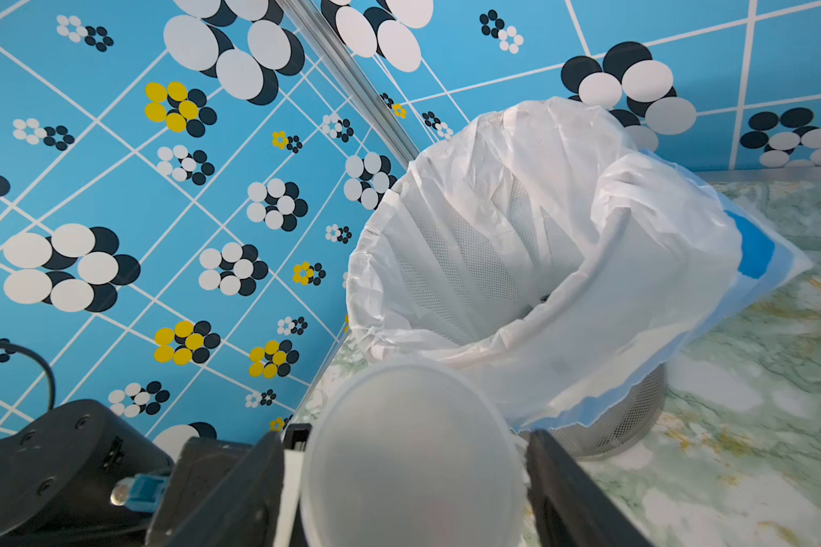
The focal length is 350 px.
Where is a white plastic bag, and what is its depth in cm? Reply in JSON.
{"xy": [531, 211], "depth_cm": 37.3}
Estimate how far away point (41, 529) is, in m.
0.145
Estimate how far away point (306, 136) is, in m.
0.690
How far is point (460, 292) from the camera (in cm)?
41.2
